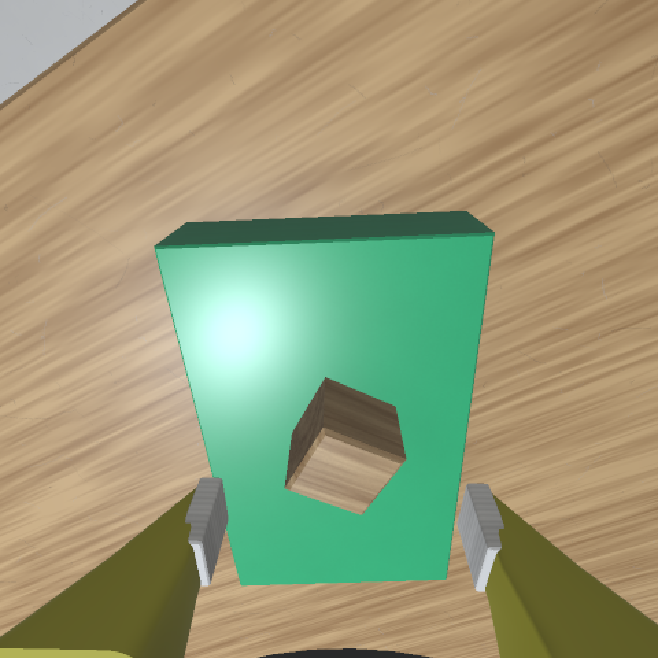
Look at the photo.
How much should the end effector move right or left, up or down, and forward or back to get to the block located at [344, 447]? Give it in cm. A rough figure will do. 0 centimeters right / 2 centimeters up / 0 centimeters forward
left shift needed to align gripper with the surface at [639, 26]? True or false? False
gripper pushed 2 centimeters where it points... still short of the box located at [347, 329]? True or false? True
